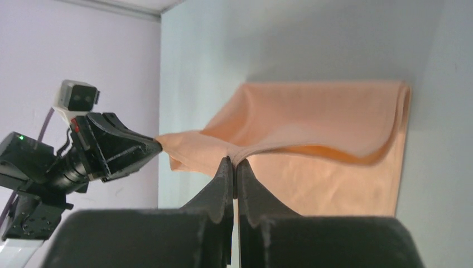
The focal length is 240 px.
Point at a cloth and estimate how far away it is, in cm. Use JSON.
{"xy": [315, 132], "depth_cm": 28.8}
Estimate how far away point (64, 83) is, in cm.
34.3
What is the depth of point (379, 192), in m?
0.24
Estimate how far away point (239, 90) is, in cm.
41.3
